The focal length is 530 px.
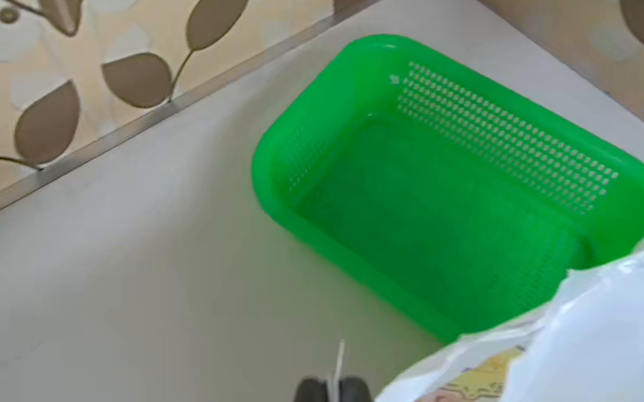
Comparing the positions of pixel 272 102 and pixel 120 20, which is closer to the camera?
pixel 120 20

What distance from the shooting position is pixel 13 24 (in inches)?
18.08

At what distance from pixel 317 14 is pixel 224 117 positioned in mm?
216

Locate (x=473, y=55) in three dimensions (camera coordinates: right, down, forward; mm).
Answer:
(216, -196, 723)

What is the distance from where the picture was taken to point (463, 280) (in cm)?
55.3

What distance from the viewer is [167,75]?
0.621 metres

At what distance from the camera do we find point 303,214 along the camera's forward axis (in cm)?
57.3

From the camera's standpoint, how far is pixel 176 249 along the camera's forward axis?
1.808 feet

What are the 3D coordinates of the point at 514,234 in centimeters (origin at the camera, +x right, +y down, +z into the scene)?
(20.9, 3.0, 58.2)

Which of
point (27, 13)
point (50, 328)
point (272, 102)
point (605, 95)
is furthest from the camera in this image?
point (605, 95)

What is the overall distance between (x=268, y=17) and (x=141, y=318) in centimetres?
37.2

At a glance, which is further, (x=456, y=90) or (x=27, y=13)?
(x=456, y=90)

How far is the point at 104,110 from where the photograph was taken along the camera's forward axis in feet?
1.956

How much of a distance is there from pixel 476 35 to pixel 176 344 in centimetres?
55.2

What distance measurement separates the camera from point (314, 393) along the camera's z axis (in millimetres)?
93

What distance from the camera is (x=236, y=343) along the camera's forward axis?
51.2cm

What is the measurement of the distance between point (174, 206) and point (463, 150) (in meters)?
0.333

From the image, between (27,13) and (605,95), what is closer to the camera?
(27,13)

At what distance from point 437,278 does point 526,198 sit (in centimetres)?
14.8

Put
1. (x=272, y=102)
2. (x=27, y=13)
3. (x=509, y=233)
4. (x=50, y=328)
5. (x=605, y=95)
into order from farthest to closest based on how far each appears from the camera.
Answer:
(x=605, y=95) > (x=272, y=102) > (x=509, y=233) > (x=50, y=328) > (x=27, y=13)

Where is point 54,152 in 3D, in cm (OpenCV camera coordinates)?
(-29.5, -5.4, 59.0)

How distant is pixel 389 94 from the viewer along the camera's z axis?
62.6cm

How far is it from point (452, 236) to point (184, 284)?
278mm
